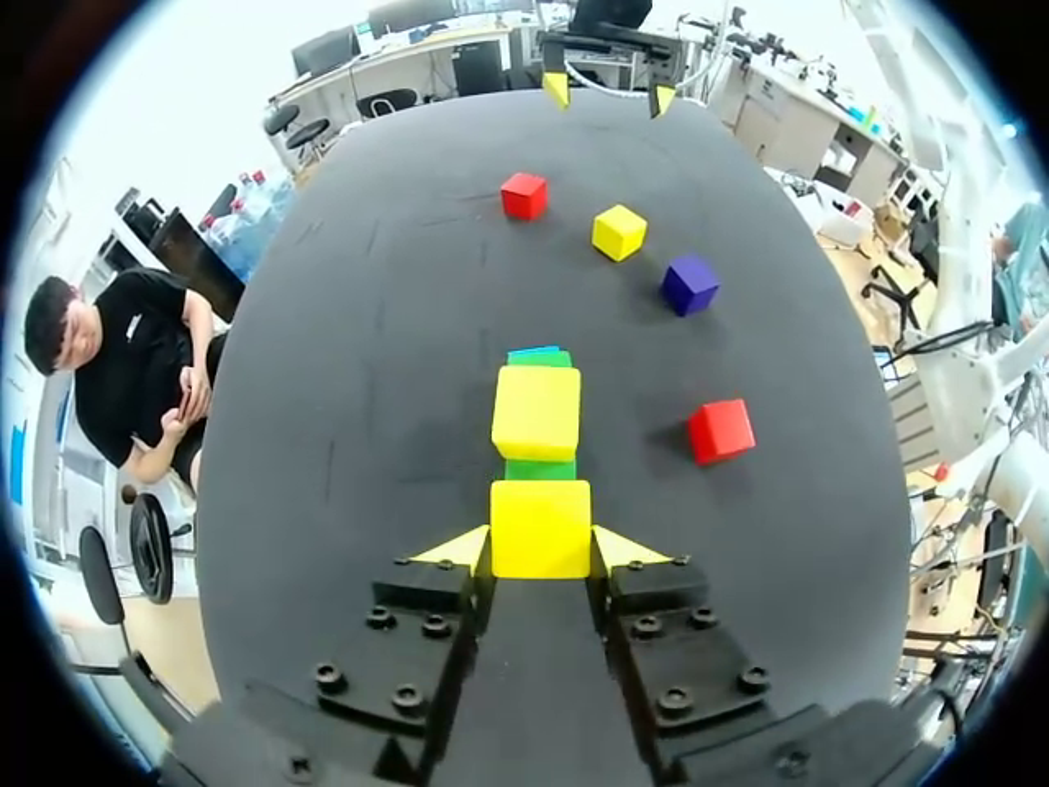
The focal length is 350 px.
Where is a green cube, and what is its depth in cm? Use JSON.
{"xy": [538, 468], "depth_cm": 14.1}
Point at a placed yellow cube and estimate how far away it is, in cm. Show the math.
Location: (538, 412)
Endpoints: (494, 411), (579, 416)
Size in pixels = √((579 − 494)² + (416 − 411)²) = 85 px
Actual size ≈ 3.1 cm
Depth = focal length × actual size ÷ size in pixels = 350 × 3.1 ÷ 85 = 12.8 cm
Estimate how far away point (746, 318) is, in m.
0.241
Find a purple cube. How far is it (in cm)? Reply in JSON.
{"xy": [687, 284], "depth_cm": 21.7}
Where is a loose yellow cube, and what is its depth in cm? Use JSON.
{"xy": [618, 232], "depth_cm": 23.6}
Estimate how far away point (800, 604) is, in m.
0.160
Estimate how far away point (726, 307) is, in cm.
24.6
